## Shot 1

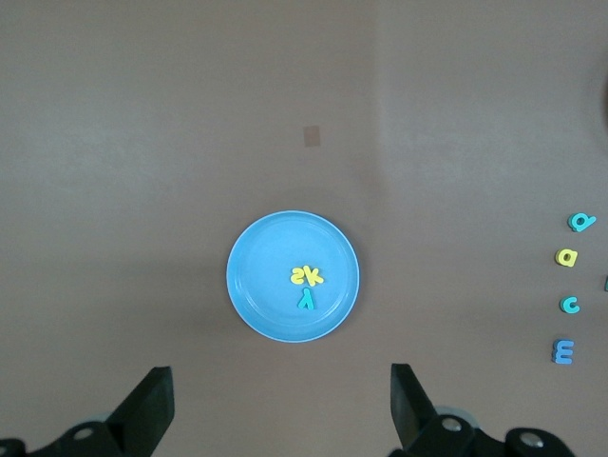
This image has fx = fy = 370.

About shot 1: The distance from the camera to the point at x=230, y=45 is 54.5 centimetres.
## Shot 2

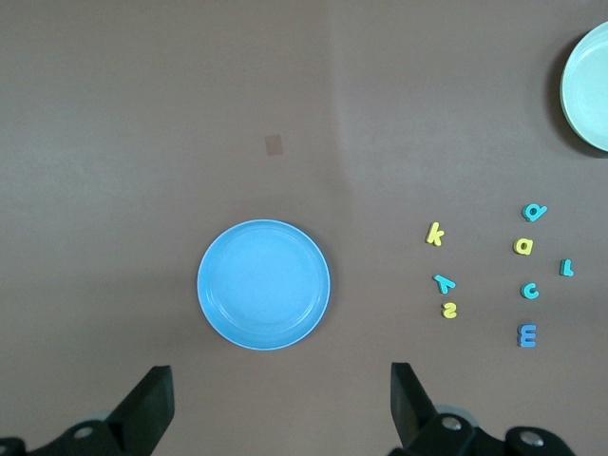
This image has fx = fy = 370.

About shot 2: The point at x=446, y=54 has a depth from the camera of 55.3 centimetres.
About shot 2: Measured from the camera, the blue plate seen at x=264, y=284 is 56.7 centimetres away.
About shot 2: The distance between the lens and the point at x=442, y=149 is 56.3 centimetres.
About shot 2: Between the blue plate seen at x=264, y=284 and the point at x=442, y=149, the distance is 34.3 centimetres.
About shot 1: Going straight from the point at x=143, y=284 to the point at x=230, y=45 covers 39.2 centimetres.
